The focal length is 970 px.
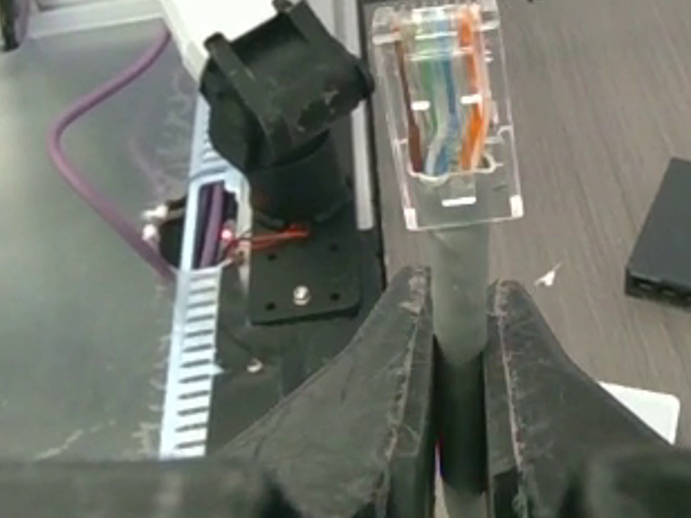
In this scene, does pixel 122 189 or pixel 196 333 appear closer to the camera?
pixel 196 333

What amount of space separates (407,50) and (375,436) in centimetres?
3.5

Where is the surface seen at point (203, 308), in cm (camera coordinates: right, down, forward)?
(-8.6, 2.9, 62.8)

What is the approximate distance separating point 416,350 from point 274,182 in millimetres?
509

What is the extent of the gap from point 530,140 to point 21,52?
0.453 meters

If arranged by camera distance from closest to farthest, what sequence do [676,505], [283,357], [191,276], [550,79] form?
[676,505]
[283,357]
[191,276]
[550,79]

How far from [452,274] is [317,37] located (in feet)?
1.527

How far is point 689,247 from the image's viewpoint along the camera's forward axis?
0.551 metres

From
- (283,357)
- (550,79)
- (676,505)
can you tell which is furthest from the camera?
(550,79)

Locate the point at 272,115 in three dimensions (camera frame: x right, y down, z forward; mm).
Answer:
(-39, -80, 540)

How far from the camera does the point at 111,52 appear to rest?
83.1 centimetres

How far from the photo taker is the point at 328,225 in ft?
2.103

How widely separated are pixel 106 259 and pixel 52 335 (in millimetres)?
63

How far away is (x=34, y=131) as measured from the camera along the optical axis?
77.9cm

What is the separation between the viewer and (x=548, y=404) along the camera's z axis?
90mm

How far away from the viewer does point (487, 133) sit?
0.303ft

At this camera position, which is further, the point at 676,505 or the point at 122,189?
the point at 122,189

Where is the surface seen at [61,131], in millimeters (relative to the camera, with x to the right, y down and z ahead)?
(-213, -99, 770)

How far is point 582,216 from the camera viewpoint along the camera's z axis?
61.7 centimetres

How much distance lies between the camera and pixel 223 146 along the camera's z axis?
0.589m

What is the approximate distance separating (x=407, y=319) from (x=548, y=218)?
1.700 feet

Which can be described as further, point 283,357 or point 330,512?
point 283,357

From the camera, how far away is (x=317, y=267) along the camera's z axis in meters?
0.622
